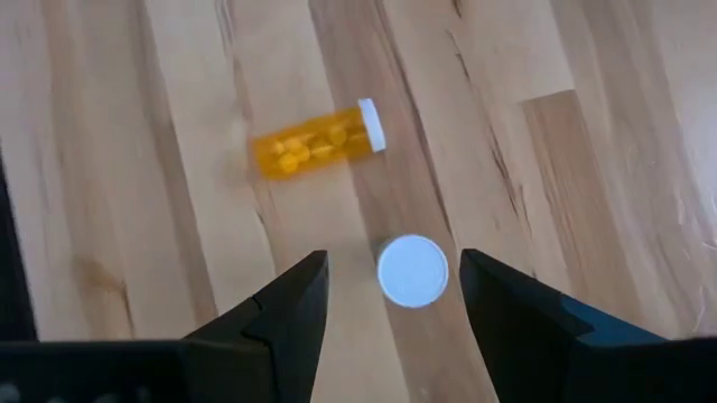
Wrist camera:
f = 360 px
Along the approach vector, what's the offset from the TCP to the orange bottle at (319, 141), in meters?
About 0.091 m along the axis.

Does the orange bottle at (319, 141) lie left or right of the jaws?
left

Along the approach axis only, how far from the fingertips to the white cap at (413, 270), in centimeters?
About 2.1 cm.

